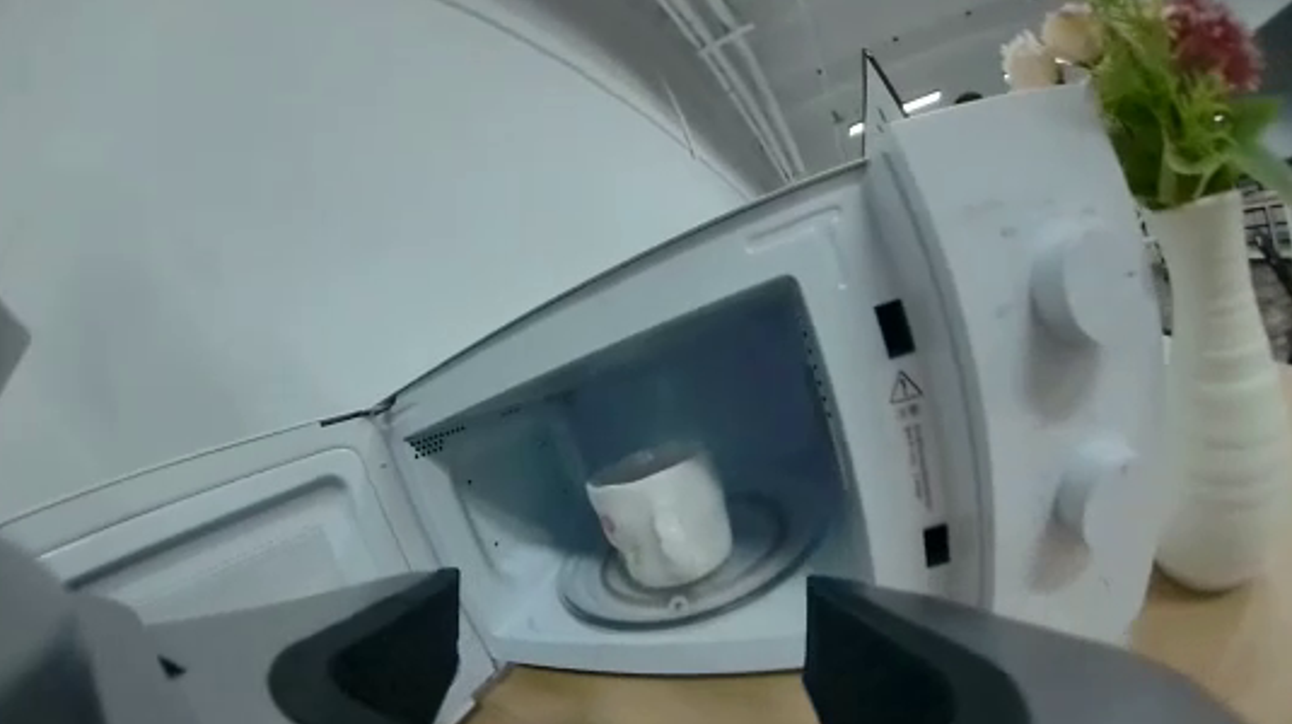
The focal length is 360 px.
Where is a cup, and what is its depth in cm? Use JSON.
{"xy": [658, 508], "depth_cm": 22.7}
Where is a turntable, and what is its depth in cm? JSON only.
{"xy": [679, 597], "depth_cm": 24.4}
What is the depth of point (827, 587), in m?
0.072
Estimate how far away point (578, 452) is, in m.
0.477
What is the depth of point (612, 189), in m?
1.093
